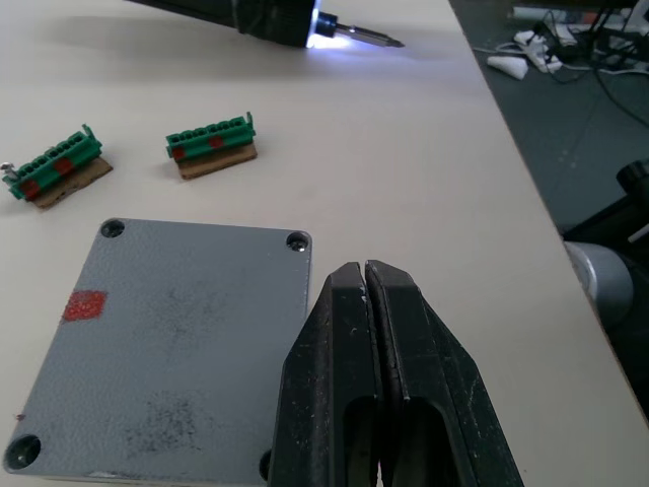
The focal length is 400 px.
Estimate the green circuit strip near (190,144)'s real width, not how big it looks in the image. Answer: roughly 1.4 cm
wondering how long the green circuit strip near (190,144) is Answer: roughly 4.5 cm
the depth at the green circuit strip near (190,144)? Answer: roughly 20.2 cm
